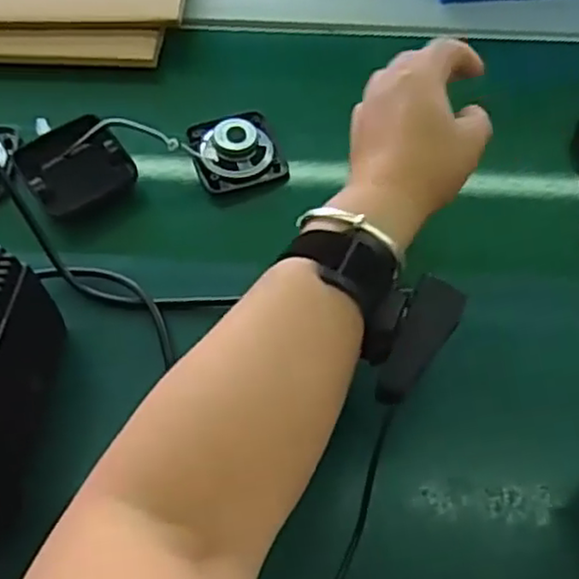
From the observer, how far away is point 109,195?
0.533 metres

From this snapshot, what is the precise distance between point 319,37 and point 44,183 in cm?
26.1

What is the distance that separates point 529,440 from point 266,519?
265 millimetres

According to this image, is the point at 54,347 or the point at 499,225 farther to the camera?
the point at 499,225

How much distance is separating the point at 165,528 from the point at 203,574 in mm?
24

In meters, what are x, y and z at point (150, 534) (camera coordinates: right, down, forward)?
(-0.050, 0.090, 0.240)

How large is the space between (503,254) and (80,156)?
333mm

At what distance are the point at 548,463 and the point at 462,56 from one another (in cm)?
28.7

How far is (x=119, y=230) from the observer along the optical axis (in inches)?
21.18

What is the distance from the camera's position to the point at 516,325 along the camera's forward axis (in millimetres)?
495

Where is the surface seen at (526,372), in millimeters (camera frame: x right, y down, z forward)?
(181, 64, 487)

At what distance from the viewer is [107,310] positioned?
1.570ft

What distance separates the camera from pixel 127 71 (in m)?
0.589

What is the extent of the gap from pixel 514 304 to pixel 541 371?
0.055 m

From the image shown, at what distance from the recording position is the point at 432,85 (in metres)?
0.383

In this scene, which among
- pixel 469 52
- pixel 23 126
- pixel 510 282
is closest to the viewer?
pixel 469 52

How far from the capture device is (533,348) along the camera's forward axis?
0.487 m

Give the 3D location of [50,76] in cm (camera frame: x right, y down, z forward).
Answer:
(-18.9, -16.7, 57.5)

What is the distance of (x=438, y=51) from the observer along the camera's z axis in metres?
0.393

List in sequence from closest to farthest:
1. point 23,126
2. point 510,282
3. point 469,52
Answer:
point 469,52
point 510,282
point 23,126

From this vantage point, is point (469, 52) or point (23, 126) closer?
point (469, 52)

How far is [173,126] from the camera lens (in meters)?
0.599
